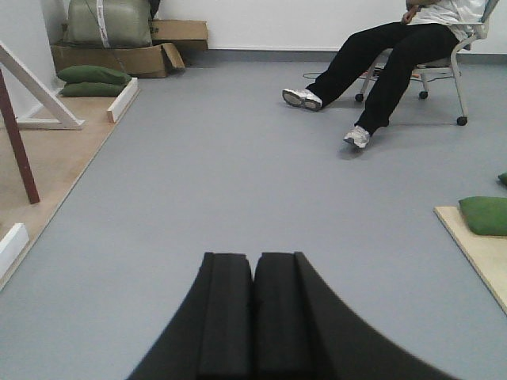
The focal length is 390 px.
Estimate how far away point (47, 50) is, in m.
2.623
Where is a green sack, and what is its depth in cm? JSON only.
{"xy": [485, 213], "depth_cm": 152.2}
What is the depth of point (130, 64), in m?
3.068
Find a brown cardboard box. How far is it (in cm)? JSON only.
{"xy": [187, 35], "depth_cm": 324.1}
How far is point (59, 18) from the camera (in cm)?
328.2
